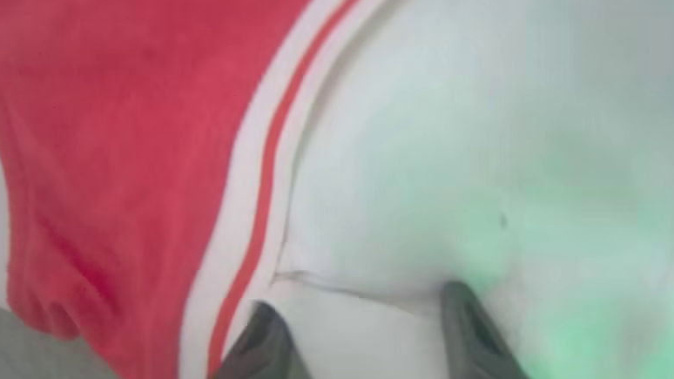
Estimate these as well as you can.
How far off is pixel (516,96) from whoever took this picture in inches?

4.0 in

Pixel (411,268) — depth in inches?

4.2 in

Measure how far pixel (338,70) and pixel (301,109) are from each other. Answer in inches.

0.5 in

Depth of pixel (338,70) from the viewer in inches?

4.3 in

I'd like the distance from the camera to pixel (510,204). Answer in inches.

3.9 in

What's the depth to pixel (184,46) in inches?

5.0 in

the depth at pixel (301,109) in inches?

4.4 in

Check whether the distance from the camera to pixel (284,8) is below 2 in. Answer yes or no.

no

